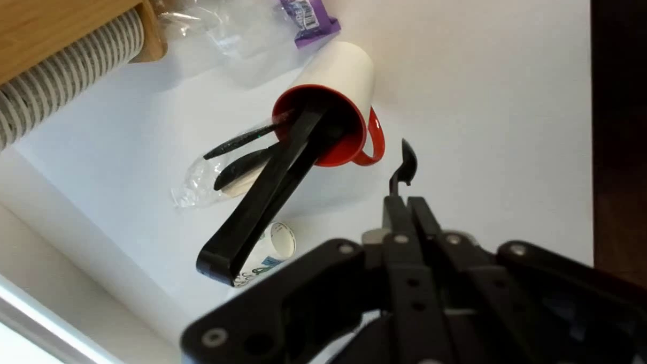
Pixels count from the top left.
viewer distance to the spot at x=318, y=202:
0.57 m
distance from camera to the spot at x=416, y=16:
0.37 m
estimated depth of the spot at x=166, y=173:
0.62 m
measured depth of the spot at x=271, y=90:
0.47 m
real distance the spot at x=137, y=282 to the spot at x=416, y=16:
0.83 m
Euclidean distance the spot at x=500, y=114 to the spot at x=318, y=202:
0.27 m
